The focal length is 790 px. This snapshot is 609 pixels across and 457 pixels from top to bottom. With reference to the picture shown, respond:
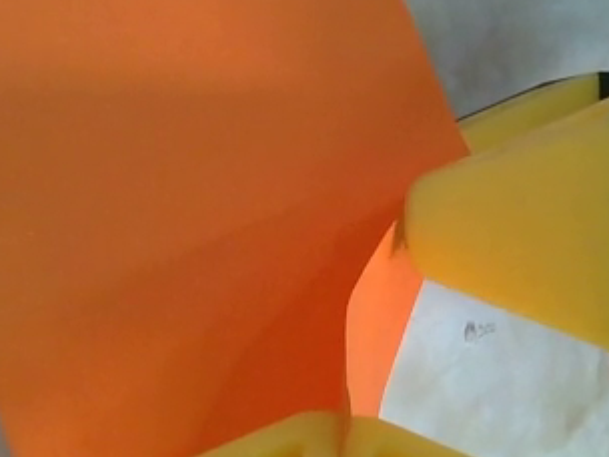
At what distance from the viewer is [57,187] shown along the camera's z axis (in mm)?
141

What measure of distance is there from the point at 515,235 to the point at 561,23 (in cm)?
17.6

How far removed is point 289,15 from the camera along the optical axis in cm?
17.4

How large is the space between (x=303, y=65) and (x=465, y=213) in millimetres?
84

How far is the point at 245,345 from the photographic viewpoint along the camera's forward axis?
0.163 m

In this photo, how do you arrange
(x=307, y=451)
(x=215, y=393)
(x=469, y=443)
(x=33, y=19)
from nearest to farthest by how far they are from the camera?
1. (x=307, y=451)
2. (x=33, y=19)
3. (x=215, y=393)
4. (x=469, y=443)

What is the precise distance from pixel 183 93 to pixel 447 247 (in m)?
0.073

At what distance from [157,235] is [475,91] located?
0.112 meters

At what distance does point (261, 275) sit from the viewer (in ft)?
0.546

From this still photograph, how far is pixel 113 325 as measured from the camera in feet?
0.484

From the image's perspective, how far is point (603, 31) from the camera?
0.267m

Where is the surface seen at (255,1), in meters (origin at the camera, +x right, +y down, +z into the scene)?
(-0.010, -0.049, 0.168)

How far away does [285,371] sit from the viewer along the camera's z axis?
0.548 ft

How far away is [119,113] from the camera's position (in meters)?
0.148

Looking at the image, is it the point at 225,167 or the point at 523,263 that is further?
the point at 225,167

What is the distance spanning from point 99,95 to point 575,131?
8.9 cm

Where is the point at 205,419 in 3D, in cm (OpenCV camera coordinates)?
(-1.9, 3.7, 15.8)

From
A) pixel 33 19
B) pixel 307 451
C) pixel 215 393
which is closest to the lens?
pixel 307 451

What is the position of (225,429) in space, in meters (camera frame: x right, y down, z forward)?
(-0.016, 0.040, 0.161)

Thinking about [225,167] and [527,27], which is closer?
[225,167]

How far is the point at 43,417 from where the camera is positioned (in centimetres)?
14.1
